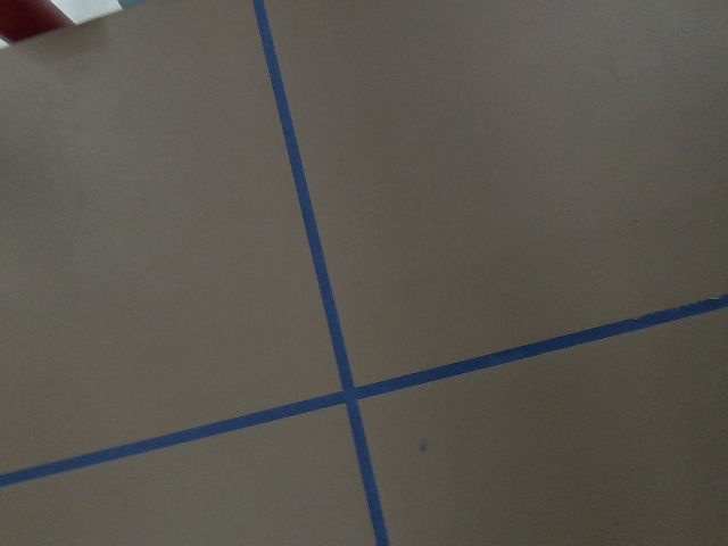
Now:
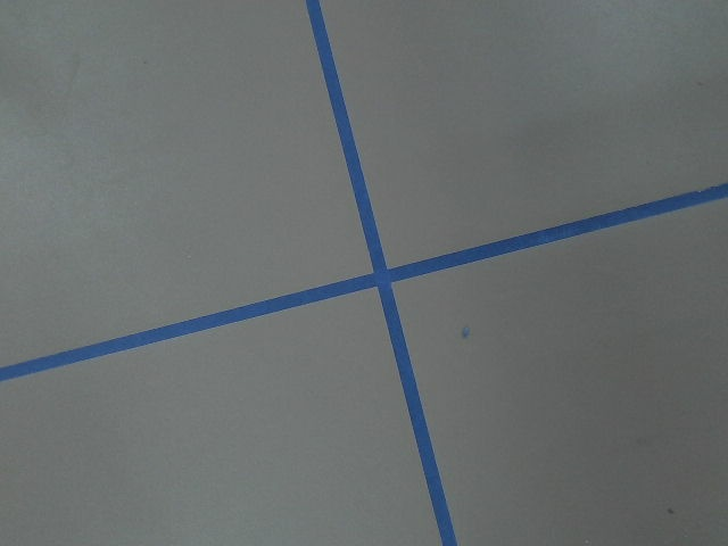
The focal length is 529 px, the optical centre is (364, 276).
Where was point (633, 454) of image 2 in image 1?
out of view
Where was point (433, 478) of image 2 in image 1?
out of view
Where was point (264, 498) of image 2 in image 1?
out of view
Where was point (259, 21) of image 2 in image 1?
[209, 123]
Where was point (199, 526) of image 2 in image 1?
out of view
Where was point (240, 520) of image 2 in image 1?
out of view
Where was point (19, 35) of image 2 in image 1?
out of view
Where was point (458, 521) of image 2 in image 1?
out of view
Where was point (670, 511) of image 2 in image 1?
out of view
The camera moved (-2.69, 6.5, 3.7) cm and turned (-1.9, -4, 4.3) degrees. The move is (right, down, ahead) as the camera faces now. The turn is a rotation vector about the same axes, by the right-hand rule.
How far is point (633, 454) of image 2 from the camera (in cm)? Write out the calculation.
In image 1: out of view, so can't triangulate
Estimated depth ≈ 37.0 cm
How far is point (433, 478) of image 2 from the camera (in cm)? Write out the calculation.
In image 1: out of view, so can't triangulate
Estimated depth ≈ 37.9 cm
